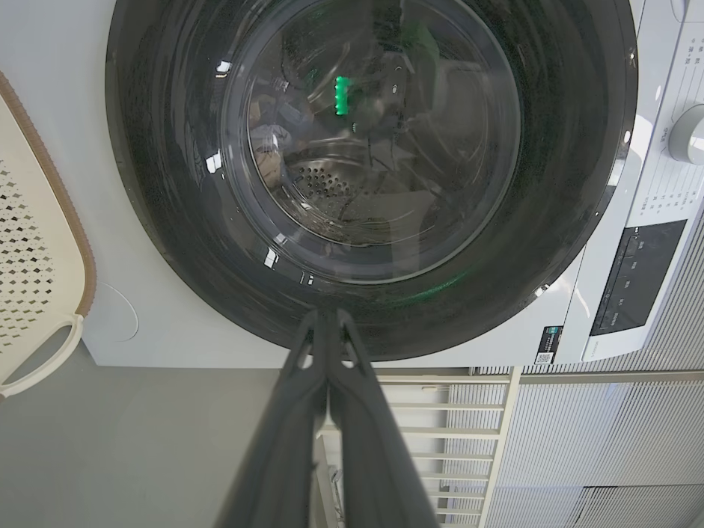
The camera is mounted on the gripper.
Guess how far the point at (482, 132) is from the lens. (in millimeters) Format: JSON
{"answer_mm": 356}

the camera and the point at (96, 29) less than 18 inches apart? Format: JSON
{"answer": true}

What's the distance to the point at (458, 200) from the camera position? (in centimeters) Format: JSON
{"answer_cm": 38.7}

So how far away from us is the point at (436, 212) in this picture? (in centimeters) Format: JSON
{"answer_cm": 39.7}

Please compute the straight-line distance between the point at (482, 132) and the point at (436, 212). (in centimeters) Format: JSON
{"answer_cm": 9.2}

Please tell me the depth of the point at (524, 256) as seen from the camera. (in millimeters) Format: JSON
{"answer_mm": 363}

